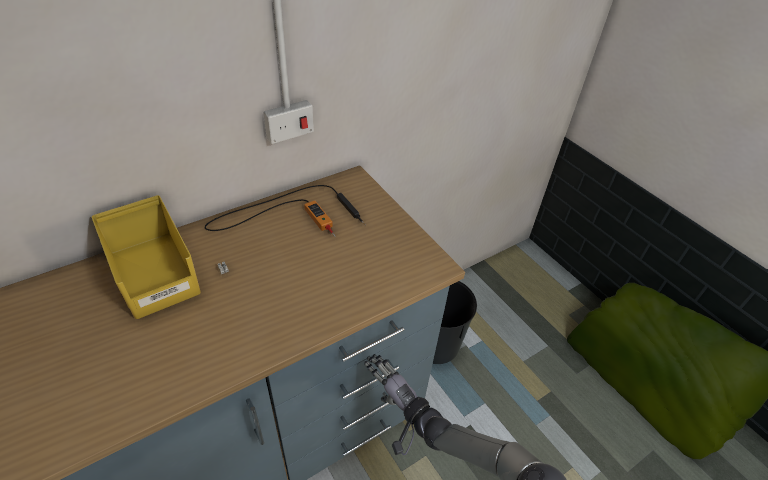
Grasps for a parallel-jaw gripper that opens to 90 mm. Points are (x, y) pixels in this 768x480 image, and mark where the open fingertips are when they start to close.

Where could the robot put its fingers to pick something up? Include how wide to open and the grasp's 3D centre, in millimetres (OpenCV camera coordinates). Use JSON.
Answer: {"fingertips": [[110, 299], [138, 287]], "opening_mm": 55, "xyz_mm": [-525, 108, 1031]}

